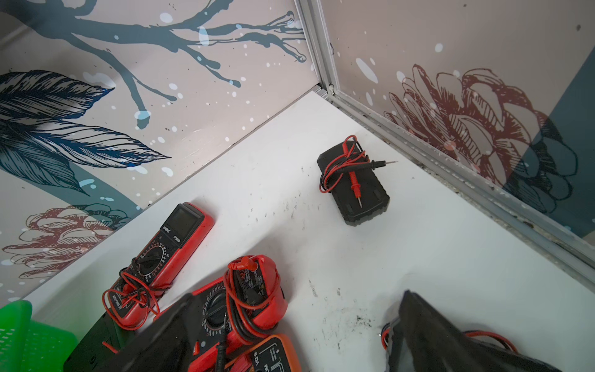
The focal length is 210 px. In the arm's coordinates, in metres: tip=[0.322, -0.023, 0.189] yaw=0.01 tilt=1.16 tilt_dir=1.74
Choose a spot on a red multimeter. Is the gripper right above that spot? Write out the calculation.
Red multimeter: at (145, 279)
Where the gripper would land: (355, 337)
Error right in the image ≈ -0.316 m
Error up in the image ≈ 0.071 m
Image right, in the arm's axes = (cos(yaw), sin(yaw)) = (cos(0.01), sin(0.01)) = (1.000, 0.010)
Image up, in the arm's axes = (-sin(yaw), cos(yaw)) = (-0.010, 1.000)
Move = error right * image right + error up * image up = -0.316 * (1.000, 0.010) + 0.071 * (-0.010, 1.000) = (-0.317, 0.068) m
Target = tip + move = (0.322, -0.023) + (-0.317, 0.068) = (0.005, 0.045) m
Length of the move = sqrt((-0.317)^2 + 0.068^2) = 0.324 m
Lined up (within 0.02 m)? 0.324 >= 0.02, so no
